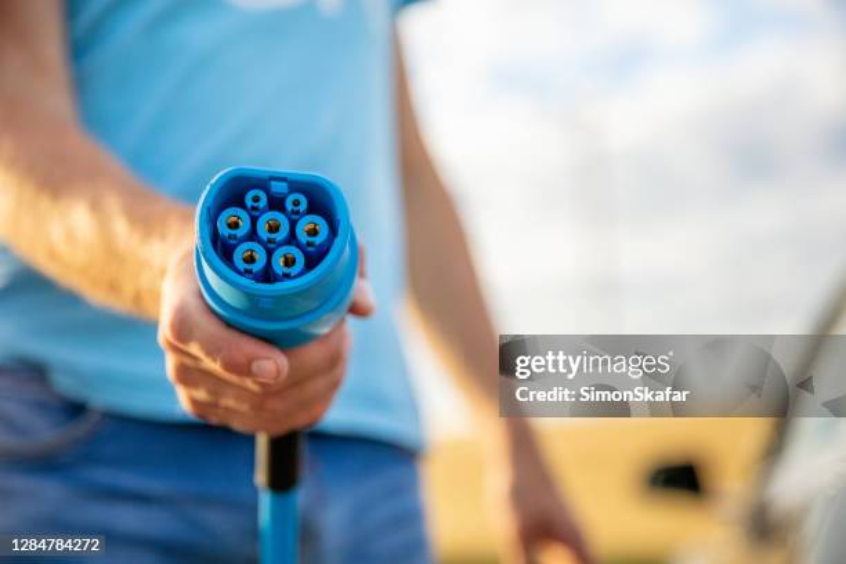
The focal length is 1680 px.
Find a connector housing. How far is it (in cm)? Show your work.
Pixel: (268, 292)
Endpoints: (235, 167), (313, 337)
Apparent size = sqrt((313 - 235)**2 + (337 - 167)**2) = 187 px
Physical size ~ 7.2 cm
Distance from the camera = focal length * physical size / apparent size = 1680 * 7.2 / 187 = 64.7 cm
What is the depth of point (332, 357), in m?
0.69
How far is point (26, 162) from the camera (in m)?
0.82
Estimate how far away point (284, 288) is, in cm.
63.9
